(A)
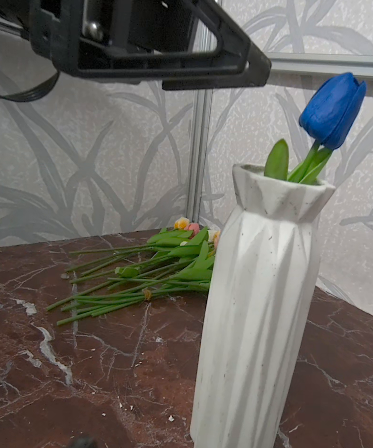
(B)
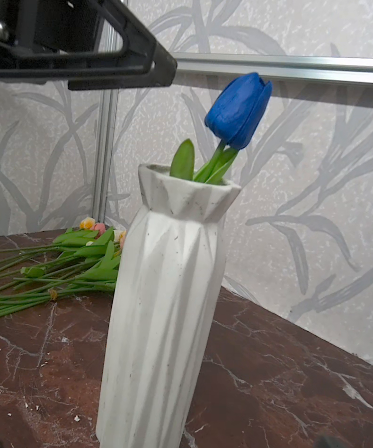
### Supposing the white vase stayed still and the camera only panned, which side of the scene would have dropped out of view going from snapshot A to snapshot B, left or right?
left

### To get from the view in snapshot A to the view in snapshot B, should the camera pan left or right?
right

